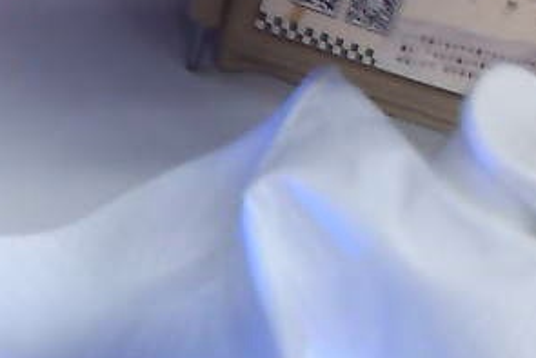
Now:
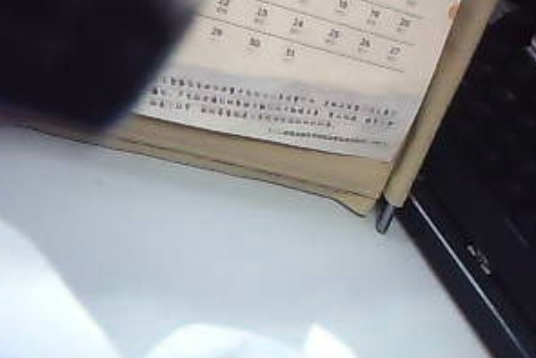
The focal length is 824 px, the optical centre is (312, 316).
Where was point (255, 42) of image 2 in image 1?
[512, 4]
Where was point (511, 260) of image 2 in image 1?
out of view
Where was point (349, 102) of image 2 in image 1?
out of view
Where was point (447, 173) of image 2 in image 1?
out of view
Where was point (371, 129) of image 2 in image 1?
out of view
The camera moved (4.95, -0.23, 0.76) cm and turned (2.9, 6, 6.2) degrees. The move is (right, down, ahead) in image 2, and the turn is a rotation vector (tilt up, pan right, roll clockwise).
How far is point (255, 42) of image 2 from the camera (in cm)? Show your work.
Same point in image 1: (512, 4)
Lens distortion: small
With the camera's turn undone = (512, 4) rotated by (-2.9, -6, -6.2) degrees = (389, 41)
Shift in x = 389 − 255 = 134 px
Pixels from centre = 389 − 312 = 77 px
Depth = (focal length × move right − pixels from centre × move ahead) ÷ shift = (824 × 4.95 − 77 × 0.76) ÷ 134 = (4078.8 − 58.52) ÷ 134 = 4020.28 ÷ 134 = 30.0 cm
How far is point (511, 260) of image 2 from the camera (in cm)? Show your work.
Same point in image 1: out of view, so can't triangulate
Depth ≈ 34.2 cm
